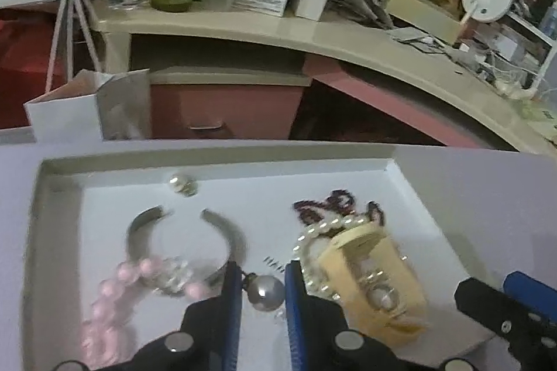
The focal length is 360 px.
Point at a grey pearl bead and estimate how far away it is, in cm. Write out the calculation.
Position in the image: (263, 292)
Endpoints: (265, 274), (265, 312)
Span in the image = 312 - 274 = 38 px
Physical span ≈ 1.4 cm
Distance = focal length * physical span / span in the image = 360 * 1.4 / 38 = 13.3 cm
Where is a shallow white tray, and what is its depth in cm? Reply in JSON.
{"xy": [35, 247], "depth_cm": 17.2}
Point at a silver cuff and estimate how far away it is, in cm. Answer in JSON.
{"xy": [143, 230], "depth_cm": 22.2}
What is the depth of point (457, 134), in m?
0.609
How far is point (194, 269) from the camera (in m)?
0.212
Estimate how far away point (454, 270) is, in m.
0.255
